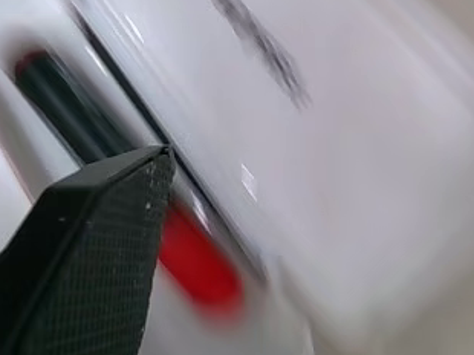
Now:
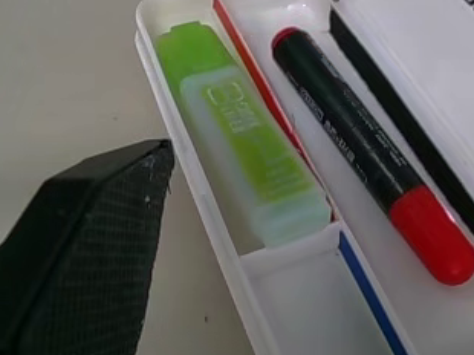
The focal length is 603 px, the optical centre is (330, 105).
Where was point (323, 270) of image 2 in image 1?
hidden
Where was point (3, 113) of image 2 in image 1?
out of view
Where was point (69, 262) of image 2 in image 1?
on the gripper
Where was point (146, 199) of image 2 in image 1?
on the gripper
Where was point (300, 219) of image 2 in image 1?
hidden
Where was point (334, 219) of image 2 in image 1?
hidden
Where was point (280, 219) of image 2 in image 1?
hidden
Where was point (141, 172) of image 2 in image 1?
on the gripper
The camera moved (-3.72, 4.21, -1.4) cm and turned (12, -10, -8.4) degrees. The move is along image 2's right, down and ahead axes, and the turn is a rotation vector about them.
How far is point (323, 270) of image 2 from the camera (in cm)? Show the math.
In image 1: hidden, so can't triangulate
Depth ≈ 20.3 cm
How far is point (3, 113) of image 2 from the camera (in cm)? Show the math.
In image 1: out of view, so can't triangulate
Depth ≈ 23.2 cm
